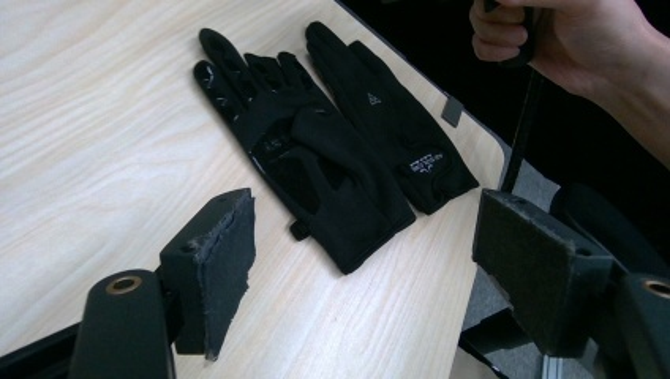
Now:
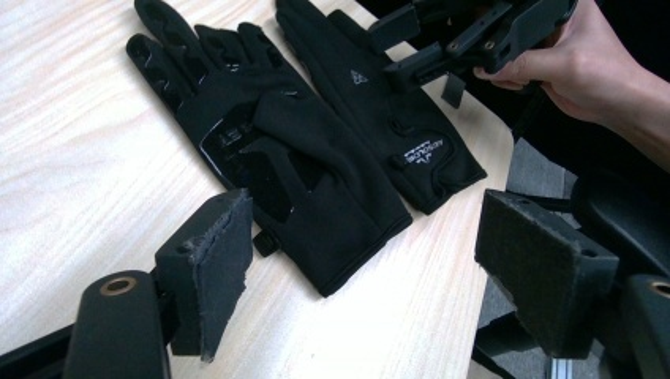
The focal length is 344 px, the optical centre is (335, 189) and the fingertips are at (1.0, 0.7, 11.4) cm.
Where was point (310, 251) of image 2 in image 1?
[334, 238]
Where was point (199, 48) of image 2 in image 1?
[249, 72]
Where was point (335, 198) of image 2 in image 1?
[354, 197]
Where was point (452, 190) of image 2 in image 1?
[449, 196]
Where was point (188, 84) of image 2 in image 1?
[241, 101]
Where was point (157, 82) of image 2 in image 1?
[216, 99]
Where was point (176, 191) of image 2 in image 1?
[231, 186]
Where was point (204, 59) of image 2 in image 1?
[253, 81]
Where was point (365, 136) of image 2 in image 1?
[378, 148]
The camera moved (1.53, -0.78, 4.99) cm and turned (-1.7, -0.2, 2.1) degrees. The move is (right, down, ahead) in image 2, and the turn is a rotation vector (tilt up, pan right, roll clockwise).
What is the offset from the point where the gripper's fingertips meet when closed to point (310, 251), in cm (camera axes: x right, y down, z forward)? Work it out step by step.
Same point in image 1: (334, 238)
Lens distortion: small
Without the rotation = (334, 238) rotated by (1.7, 0.2, -2.1) degrees = (337, 228)
Disparity in x = 337 − 310 = 27 px
Pixels from centre = 337 − 335 = 2 px
Depth = (focal length × move right − pixels from centre × move ahead) ÷ disparity = (344 × 1.53 − 2 × 4.99) ÷ 27 = (526.32 − 9.98) ÷ 27 = 516.34 ÷ 27 = 19.1 cm
Right of the camera = (x − centre x) × depth ÷ focal length = (310 − 335) × 19.1 ÷ 344 = -1.4 cm
Down from the camera = (y − centre y) × depth ÷ focal length = (251 − 189) × 19.1 ÷ 344 = 3.4 cm
Offset = (right, down, depth) − fingertips = (-1.4, 3.4, 19.1) − (1.0, 0.7, 11.4) = (-2.4, 2.7, 7.7) cm
Between the fingers? no
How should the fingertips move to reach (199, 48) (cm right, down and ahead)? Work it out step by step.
Same point in image 1: (249, 72)
Lens distortion: small
Without the rotation = (249, 72) rotated by (1.7, 0.2, -2.1) degrees = (245, 64)
Disparity in x = 245 − 199 = 46 px
Pixels from centre = 245 − 335 = -90 px
Depth = (focal length × move right − pixels from centre × move ahead) ÷ disparity = (344 × 1.53 − (-90) × 4.99) ÷ 46 = (526.32 − (-449.1)) ÷ 46 = 975.42 ÷ 46 = 21.2 cm
Right of the camera = (x − centre x) × depth ÷ focal length = (199 − 335) × 21.2 ÷ 344 = -8.4 cm
Down from the camera = (y − centre y) × depth ÷ focal length = (48 − 189) × 21.2 ÷ 344 = -8.7 cm
Offset = (right, down, depth) − fingertips = (-8.4, -8.7, 21.2) − (1.0, 0.7, 11.4) = (-9.4, -9.4, 9.8) cm
Between the fingers? no
